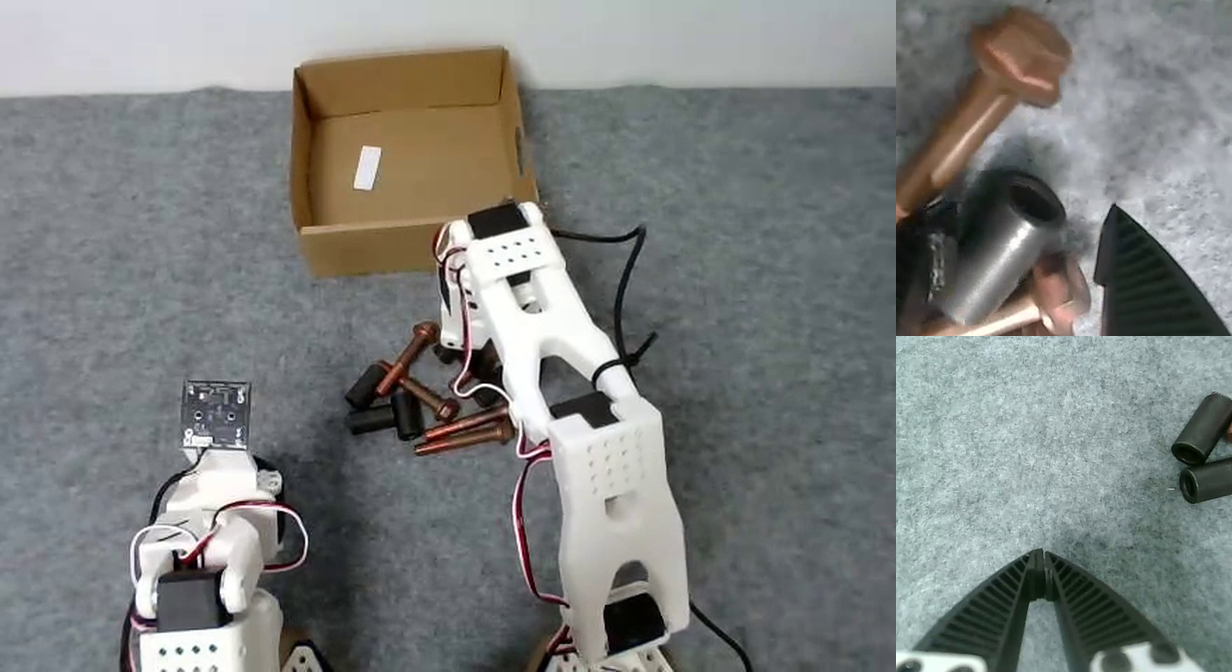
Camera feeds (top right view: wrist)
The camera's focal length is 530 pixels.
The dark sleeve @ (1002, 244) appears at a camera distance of 11.4 cm.
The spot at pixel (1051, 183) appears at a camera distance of 12.7 cm.
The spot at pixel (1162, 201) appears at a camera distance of 13.7 cm.
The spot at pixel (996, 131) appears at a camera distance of 11.5 cm.
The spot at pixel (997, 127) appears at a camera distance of 10.3 cm.
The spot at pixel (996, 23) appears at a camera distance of 9.3 cm.
